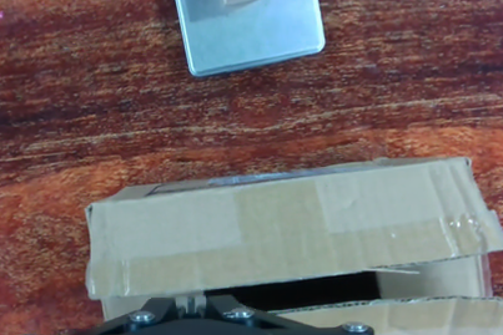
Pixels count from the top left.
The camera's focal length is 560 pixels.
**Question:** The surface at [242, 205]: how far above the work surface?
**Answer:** 0.149 m

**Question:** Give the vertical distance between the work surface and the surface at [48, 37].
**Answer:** 0.000 m

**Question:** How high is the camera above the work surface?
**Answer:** 0.450 m

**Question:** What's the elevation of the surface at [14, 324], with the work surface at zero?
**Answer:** 0.000 m

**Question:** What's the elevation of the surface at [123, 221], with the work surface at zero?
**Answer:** 0.148 m

